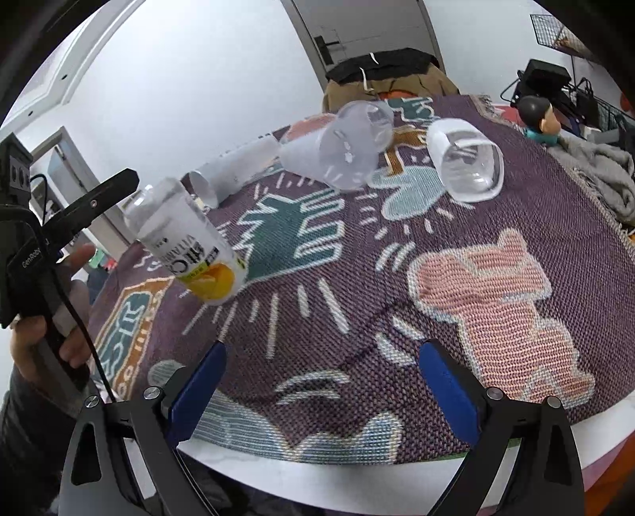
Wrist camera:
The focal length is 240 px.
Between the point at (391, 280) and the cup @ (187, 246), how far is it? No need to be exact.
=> ~164 millimeters
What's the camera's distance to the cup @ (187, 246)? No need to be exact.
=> ~182 millimeters
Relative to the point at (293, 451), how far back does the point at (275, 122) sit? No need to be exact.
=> ~1442 millimeters
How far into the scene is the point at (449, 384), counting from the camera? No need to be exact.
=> ~78 millimeters
